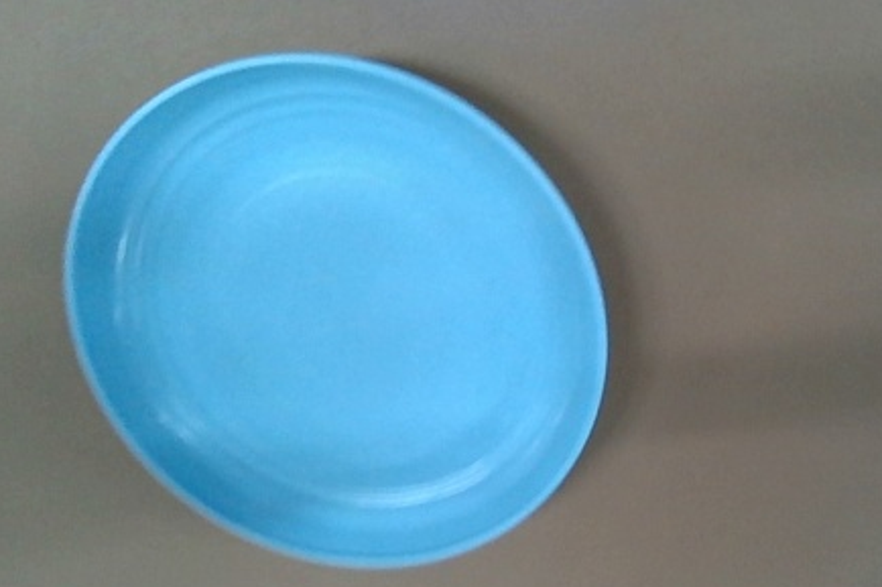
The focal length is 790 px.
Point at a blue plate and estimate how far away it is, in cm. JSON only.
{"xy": [336, 305], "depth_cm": 30.2}
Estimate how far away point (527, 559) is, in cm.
35.3
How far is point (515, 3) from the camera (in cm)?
25.5
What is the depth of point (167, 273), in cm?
29.9
